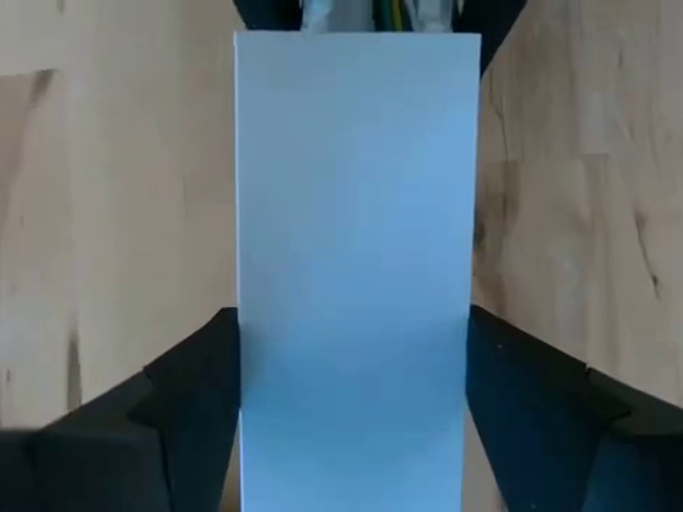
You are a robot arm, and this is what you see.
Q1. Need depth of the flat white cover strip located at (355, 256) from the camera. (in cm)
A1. Estimated at 9 centimeters.

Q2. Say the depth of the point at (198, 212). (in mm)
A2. Close to 150 millimeters.

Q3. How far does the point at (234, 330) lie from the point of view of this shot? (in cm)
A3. It's 9 centimeters away.

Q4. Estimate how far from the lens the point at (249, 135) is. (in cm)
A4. The point at (249, 135) sits about 9 centimeters away.

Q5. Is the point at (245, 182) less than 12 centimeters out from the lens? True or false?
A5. True.

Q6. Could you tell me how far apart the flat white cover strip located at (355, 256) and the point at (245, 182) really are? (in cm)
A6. Roughly 3 centimeters.

